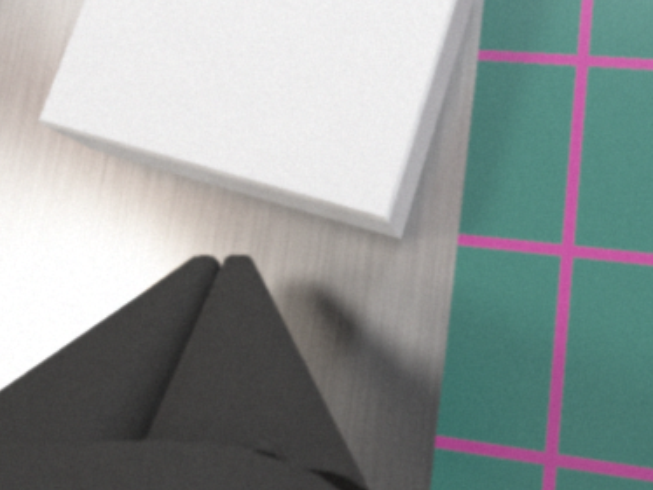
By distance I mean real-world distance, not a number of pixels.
range pixel [56, 44] to pixel [159, 135]	5.8 centimetres
pixel [56, 44] camera depth	17.5 centimetres
pixel [236, 175] camera distance	13.4 centimetres
pixel [159, 135] depth	13.9 centimetres
distance from camera to pixel [481, 68]	15.0 centimetres
